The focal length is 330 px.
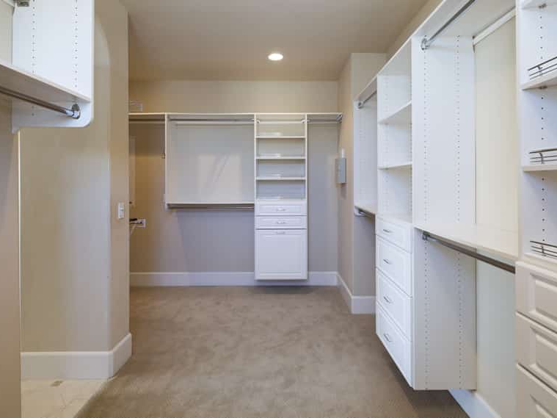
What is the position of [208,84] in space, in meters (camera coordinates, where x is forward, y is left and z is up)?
(4.34, 0.91, 1.61)

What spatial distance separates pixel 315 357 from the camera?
2530mm

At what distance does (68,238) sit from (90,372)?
921 mm

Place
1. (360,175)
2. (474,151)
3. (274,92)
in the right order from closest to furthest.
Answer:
1. (474,151)
2. (360,175)
3. (274,92)

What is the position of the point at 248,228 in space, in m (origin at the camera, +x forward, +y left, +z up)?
(4.47, 0.40, -0.25)

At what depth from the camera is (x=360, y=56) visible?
3437 millimetres

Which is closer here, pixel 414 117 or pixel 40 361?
pixel 414 117

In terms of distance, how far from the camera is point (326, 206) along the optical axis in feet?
14.7

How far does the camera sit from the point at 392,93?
2.46 meters

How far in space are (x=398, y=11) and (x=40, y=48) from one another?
2456mm

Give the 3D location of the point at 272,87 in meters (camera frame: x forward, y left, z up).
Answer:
(4.35, 0.07, 1.58)

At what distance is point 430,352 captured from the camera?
1.80 metres

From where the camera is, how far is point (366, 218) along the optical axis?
3.45m

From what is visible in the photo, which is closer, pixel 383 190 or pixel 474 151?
pixel 474 151

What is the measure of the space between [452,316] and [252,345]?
158cm

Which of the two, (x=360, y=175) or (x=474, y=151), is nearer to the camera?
(x=474, y=151)

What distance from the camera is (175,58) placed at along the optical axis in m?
3.57

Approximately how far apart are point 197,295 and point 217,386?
6.47 feet

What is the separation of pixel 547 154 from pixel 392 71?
5.25 ft

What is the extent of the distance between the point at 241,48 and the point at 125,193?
182cm

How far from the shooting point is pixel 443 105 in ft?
5.97

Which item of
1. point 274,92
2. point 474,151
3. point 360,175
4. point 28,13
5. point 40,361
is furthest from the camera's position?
point 274,92

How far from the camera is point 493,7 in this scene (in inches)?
59.7
